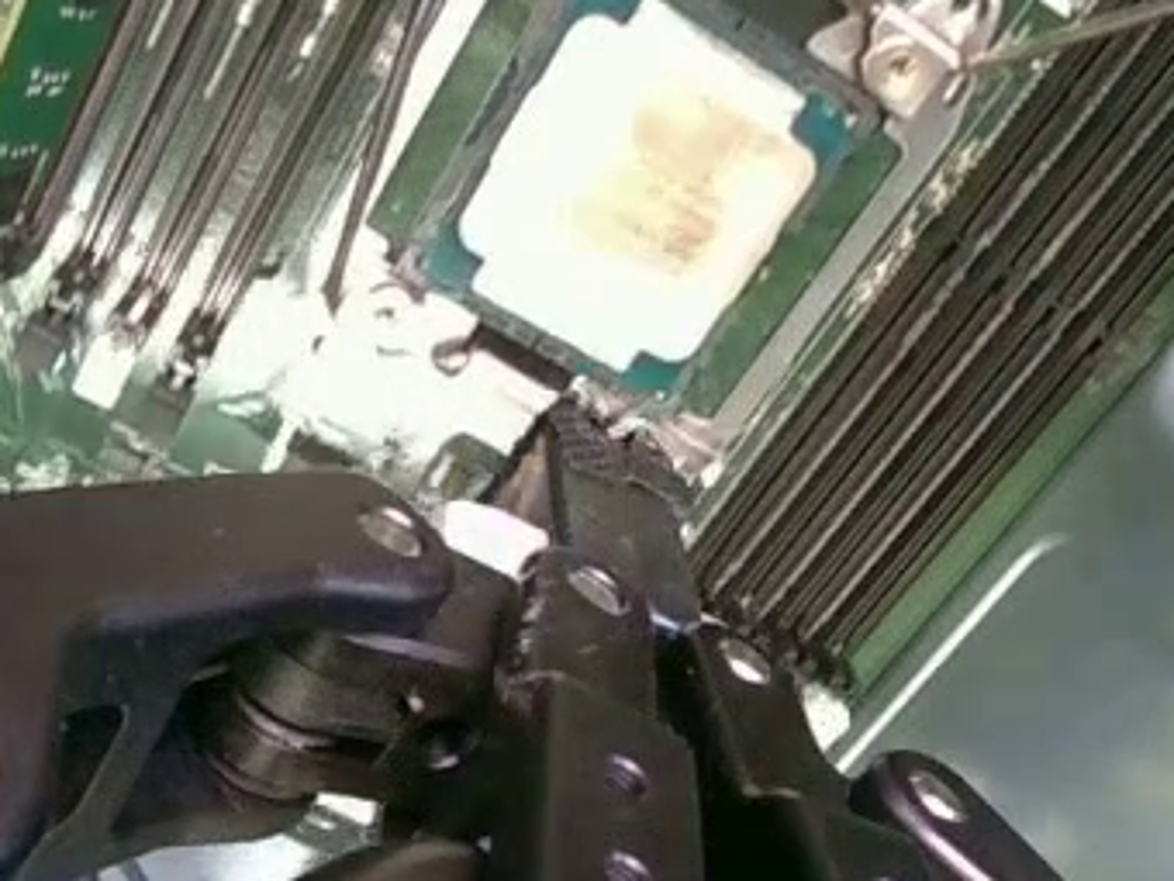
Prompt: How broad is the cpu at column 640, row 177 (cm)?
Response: about 4.2 cm

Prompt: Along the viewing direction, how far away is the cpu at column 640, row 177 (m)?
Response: about 0.202 m

